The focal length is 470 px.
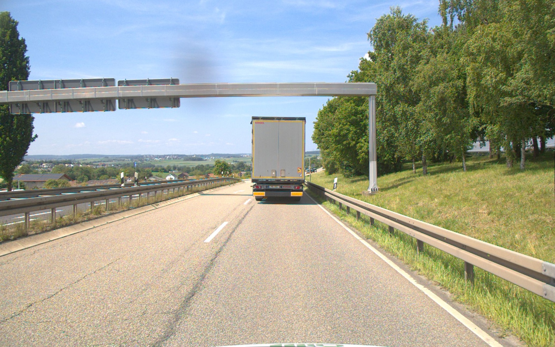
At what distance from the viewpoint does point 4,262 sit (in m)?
8.11

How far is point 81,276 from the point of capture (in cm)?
692

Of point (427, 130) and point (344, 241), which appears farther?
point (427, 130)

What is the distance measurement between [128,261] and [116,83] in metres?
24.4

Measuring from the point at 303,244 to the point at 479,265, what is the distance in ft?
16.2

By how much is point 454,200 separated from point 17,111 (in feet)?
89.9

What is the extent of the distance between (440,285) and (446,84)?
21.5 meters

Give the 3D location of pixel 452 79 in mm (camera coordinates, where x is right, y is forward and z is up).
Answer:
(9557, 26141, 4866)

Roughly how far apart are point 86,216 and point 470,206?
12.4 metres

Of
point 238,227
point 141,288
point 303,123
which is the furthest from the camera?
point 303,123

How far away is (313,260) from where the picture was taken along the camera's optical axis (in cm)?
834

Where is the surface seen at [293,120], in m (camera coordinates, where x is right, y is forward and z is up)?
(0.52, 21.56, 2.20)

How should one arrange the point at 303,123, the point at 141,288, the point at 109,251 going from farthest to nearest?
the point at 303,123 > the point at 109,251 > the point at 141,288

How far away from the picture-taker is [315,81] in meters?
28.3

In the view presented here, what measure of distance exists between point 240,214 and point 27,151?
25165mm

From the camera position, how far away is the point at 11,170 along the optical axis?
113 feet

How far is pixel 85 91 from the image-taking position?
28.8 meters

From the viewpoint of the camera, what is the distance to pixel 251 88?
93.0 feet

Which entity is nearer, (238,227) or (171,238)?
(171,238)

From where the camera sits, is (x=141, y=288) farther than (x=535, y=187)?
No

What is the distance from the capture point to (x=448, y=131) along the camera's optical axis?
88.2 feet

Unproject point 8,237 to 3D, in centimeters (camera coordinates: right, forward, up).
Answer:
(-551, 939, -128)

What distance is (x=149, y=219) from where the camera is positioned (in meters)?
15.2
